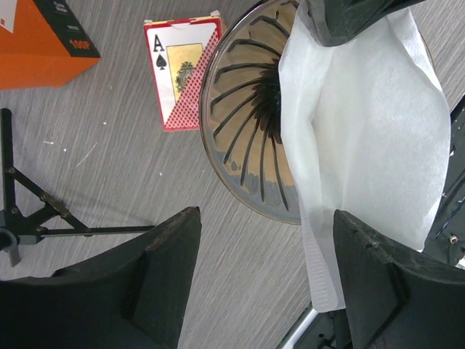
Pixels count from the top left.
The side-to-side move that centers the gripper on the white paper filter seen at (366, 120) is 4 cm right.
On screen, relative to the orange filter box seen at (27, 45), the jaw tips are lower.
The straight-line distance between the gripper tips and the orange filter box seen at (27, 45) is 20 cm.
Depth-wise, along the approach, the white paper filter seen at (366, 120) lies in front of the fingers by 2 cm.
